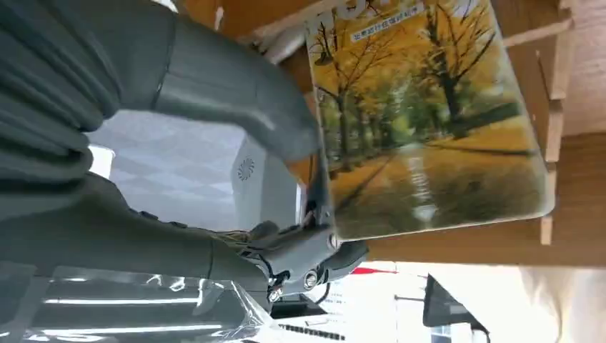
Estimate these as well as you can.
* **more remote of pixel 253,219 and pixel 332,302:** pixel 332,302
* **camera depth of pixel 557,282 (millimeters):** 467
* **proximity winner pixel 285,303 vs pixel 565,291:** pixel 565,291
